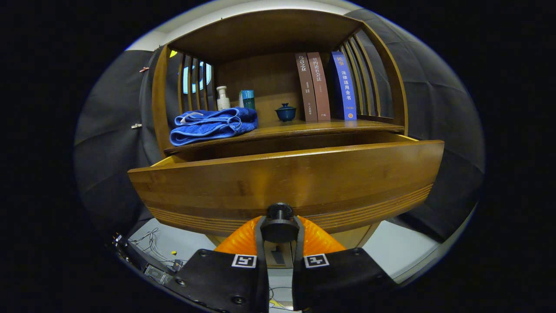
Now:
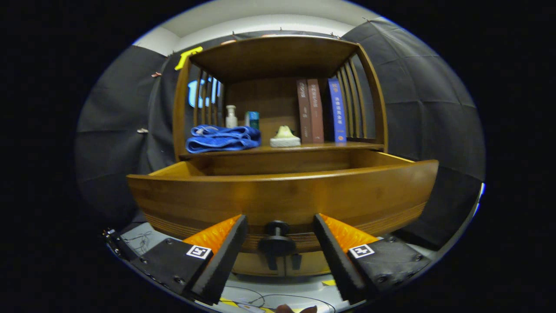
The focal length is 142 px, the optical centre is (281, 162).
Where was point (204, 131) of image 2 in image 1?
[188, 119]
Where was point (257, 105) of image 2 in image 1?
[252, 84]
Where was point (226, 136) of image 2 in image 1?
[213, 121]
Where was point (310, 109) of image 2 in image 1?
[313, 84]
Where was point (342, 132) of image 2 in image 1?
[352, 109]
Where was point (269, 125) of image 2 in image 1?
[267, 104]
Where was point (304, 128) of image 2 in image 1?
[307, 104]
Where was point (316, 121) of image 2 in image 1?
[321, 97]
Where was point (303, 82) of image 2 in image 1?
[303, 56]
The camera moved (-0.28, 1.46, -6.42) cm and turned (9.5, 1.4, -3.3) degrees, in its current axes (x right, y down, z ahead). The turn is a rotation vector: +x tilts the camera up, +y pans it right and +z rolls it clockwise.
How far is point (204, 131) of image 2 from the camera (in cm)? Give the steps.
Match in image 1: (188, 119)
Lens distortion: too large to triangulate
Depth ≈ 32.2 cm
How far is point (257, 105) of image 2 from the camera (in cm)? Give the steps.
Match in image 1: (252, 84)
Lens distortion: too large to triangulate
Depth ≈ 59.9 cm
